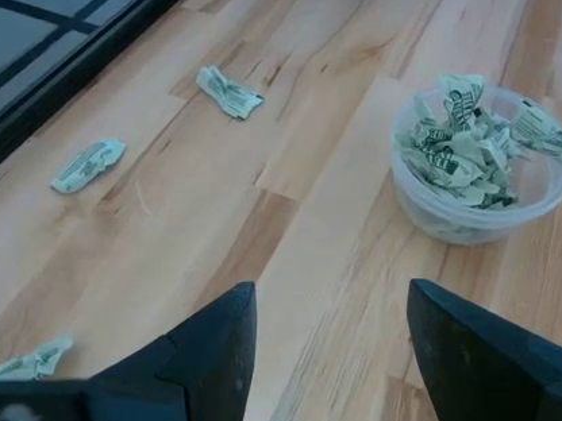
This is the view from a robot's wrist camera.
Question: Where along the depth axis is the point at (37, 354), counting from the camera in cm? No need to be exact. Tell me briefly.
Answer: 24 centimeters or so.

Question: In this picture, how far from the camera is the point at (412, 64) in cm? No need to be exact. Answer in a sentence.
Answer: I'd say 38 centimeters.

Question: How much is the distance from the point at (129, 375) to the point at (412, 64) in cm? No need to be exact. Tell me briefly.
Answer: Somewhere around 37 centimeters.

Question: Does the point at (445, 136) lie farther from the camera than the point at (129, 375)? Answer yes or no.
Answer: yes

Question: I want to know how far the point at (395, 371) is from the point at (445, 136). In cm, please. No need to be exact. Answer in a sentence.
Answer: It's about 13 centimeters.

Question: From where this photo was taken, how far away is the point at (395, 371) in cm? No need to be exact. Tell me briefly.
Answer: Around 23 centimeters.

